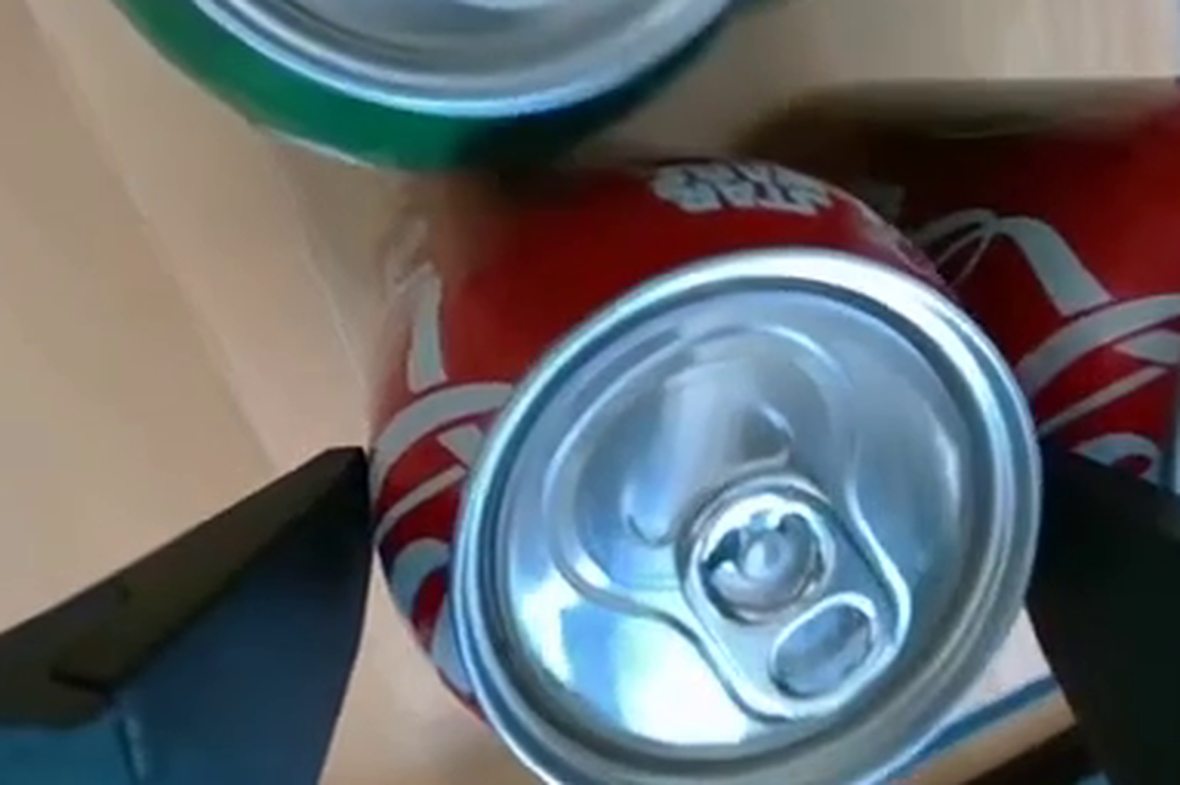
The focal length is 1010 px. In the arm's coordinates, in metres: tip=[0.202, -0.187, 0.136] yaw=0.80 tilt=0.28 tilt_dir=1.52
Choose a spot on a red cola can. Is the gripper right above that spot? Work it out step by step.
Red cola can: at (731, 521)
Where the gripper would land: (690, 511)
Offset right in the image: about -0.003 m
Offset up in the image: about 0.008 m
Image right, in the arm's axes = (cos(yaw), sin(yaw)) = (cos(0.80), sin(0.80)) = (0.697, 0.717)
Image up, in the arm's axes = (-sin(yaw), cos(yaw)) = (-0.717, 0.697)
Move = offset right * image right + offset up * image up = -0.003 * (0.697, 0.717) + 0.008 * (-0.717, 0.697) = (-0.008, 0.003) m
Goal = tip + move = (0.202, -0.187) + (-0.008, 0.003) = (0.194, -0.184) m
Length of the move = sqrt((-0.008)^2 + 0.003^2) = 0.009 m
Lined up (within 0.02 m)? 0.009 < 0.02, so yes
